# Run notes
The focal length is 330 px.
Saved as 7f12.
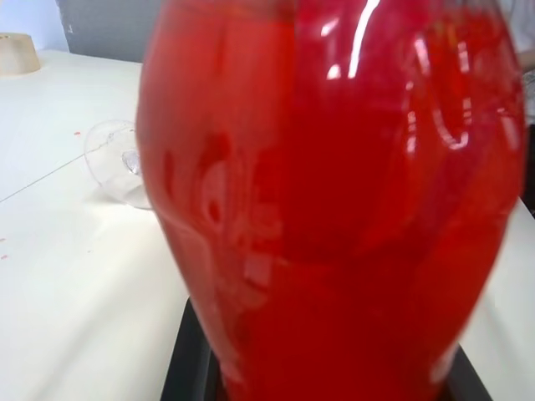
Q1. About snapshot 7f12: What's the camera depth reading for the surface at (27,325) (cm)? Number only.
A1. 19.3

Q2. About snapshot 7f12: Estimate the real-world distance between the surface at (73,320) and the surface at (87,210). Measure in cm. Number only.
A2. 11.4

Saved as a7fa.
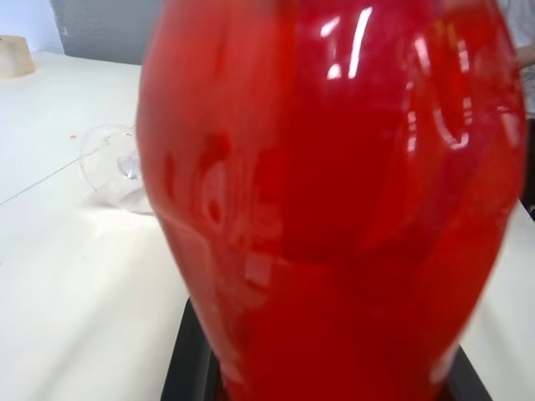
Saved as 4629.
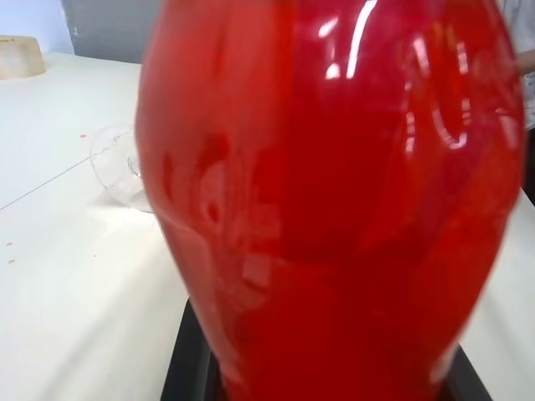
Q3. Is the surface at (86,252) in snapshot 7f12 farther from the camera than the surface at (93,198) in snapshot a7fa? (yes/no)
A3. no

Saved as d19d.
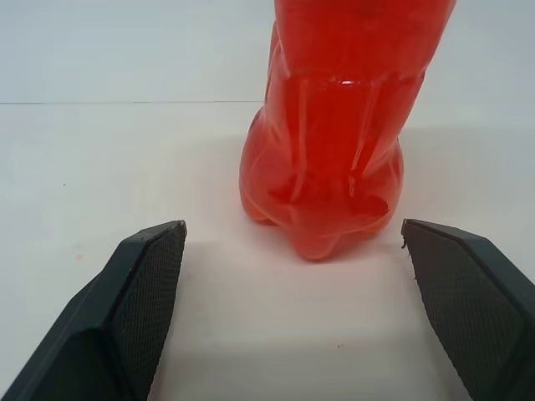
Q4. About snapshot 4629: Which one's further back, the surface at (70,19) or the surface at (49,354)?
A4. surface at (70,19)

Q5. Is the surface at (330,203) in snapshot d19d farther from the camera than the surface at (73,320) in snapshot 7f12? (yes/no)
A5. no

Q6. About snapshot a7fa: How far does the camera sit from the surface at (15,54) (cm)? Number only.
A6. 60.3

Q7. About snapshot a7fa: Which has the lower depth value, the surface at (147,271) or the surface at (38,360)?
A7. surface at (38,360)

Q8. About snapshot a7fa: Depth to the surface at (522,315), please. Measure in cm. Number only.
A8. 21.6

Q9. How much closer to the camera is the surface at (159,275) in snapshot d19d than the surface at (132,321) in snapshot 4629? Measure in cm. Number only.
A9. 12.8

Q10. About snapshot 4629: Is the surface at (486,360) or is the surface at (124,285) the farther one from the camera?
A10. surface at (124,285)

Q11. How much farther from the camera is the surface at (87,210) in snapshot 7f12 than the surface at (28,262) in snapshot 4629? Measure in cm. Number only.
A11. 4.5

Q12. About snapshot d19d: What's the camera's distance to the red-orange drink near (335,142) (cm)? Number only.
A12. 7.7

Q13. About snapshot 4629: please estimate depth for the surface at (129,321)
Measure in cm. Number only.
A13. 20.4

